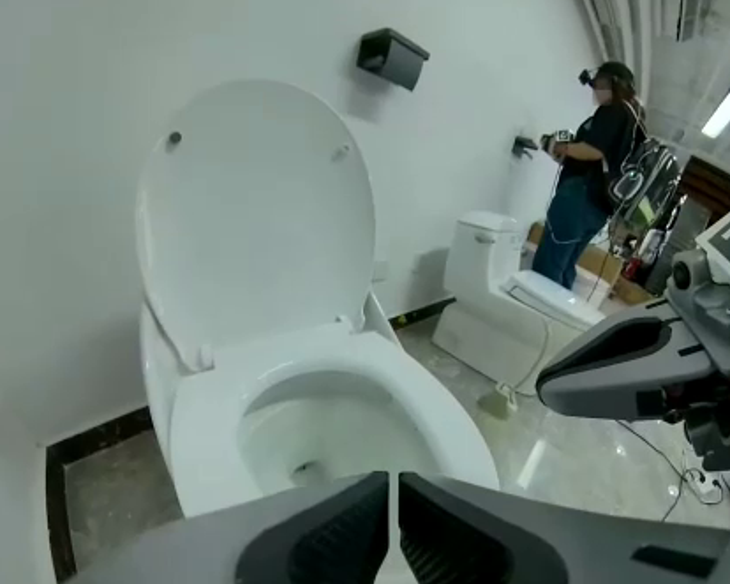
**Estimate depth: the point at (242, 157). In metres, please. No need to be exact. Leave out the unit.**
0.37

**Estimate depth: the point at (208, 124). In metres, please. No need to be exact. Leave out the unit.**
0.33

**Estimate depth: the point at (177, 281). In metres, please. No need to be exact. Leave out the unit.**
0.35

**Estimate depth: the point at (526, 232). In metres, please. No need to be exact. Leave out the unit.**
2.13

**Estimate depth: the point at (454, 194). In metres, please. No need to be exact. Leave out the unit.**
1.25

**Estimate depth: the point at (283, 279). In metres, please. No need to be exact. Leave out the unit.**
0.45

